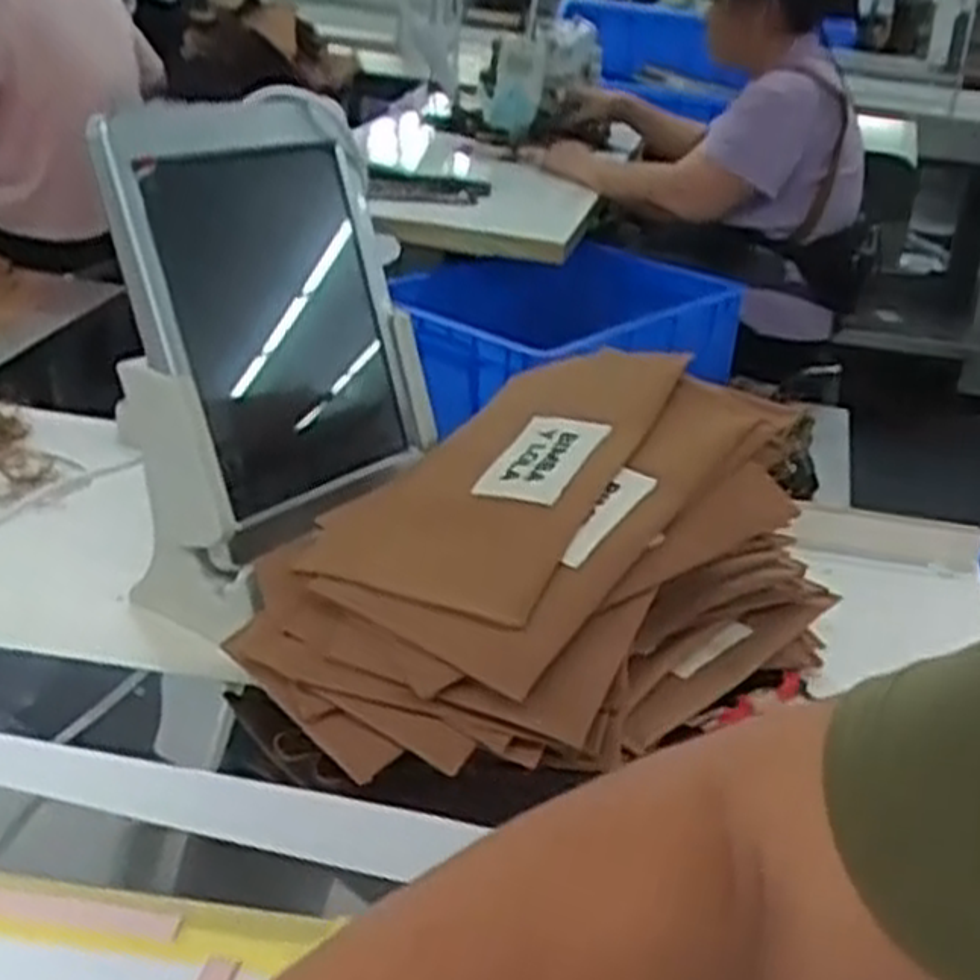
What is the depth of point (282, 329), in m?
0.559
